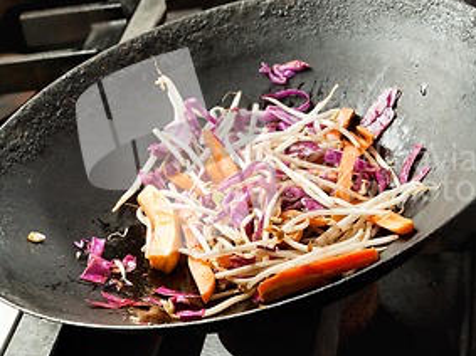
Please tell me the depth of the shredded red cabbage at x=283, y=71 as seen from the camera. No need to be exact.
~1.21m.
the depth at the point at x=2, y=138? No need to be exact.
~1.14m.
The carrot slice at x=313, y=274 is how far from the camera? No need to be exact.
~1.01m.
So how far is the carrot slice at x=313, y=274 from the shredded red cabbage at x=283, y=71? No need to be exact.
~0.24m.
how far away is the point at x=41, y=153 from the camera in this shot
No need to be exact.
~1.16m.
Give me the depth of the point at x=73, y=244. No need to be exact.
~1.12m.
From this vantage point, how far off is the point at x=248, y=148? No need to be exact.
~1.15m.
